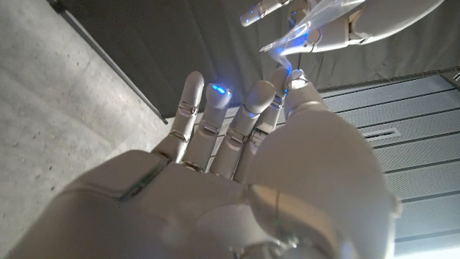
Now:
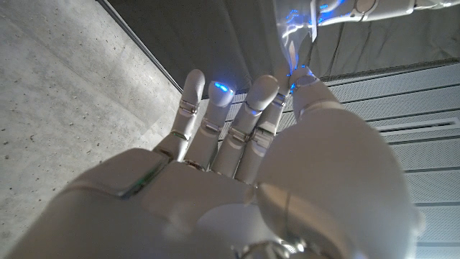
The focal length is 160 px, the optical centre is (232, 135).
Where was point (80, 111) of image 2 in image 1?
[30, 130]
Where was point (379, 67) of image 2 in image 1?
[333, 86]
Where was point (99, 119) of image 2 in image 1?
[54, 139]
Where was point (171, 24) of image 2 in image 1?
[143, 41]
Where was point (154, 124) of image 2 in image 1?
[121, 144]
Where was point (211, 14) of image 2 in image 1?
[184, 34]
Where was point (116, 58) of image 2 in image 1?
[79, 74]
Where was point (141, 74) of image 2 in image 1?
[108, 91]
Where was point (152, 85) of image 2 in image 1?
[121, 103]
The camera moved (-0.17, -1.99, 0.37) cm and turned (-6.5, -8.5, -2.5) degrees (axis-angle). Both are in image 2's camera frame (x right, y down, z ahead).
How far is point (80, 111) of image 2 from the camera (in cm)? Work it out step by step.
Same point in image 1: (30, 130)
Lens distortion: small
Without the rotation = (30, 130) rotated by (6.5, 8.5, 2.5) degrees = (81, 107)
Parallax in y = 107 - 111 = -4 px, too small to triangulate
Estimated depth: about 51.3 cm
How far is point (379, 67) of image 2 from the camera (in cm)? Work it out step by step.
Same point in image 1: (333, 86)
Lens distortion: small, but non-square pixels can throw off triangulation
Estimated depth: about 68.7 cm
